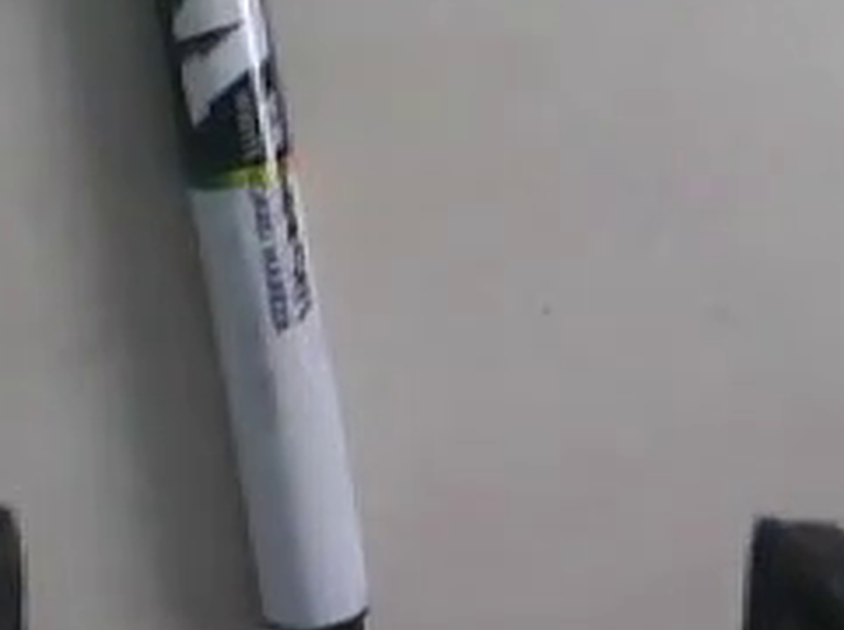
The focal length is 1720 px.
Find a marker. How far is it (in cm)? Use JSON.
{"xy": [222, 141], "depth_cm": 22.9}
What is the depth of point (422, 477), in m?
0.255
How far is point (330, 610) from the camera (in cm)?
24.3
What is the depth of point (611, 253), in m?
0.260
